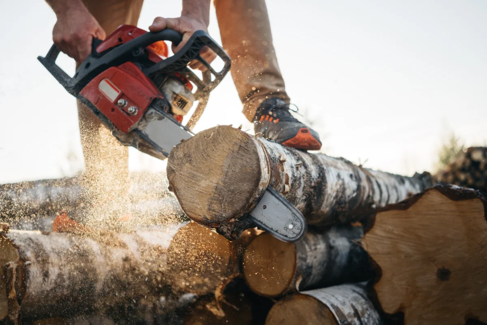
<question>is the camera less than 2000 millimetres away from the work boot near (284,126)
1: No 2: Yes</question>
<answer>2: Yes</answer>
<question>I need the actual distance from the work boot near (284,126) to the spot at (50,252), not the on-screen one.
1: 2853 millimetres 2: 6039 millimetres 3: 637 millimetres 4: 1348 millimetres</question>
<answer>3: 637 millimetres</answer>
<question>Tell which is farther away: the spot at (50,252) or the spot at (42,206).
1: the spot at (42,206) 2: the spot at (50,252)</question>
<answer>1: the spot at (42,206)</answer>
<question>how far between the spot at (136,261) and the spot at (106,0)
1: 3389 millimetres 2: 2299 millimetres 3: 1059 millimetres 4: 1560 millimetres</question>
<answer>3: 1059 millimetres</answer>
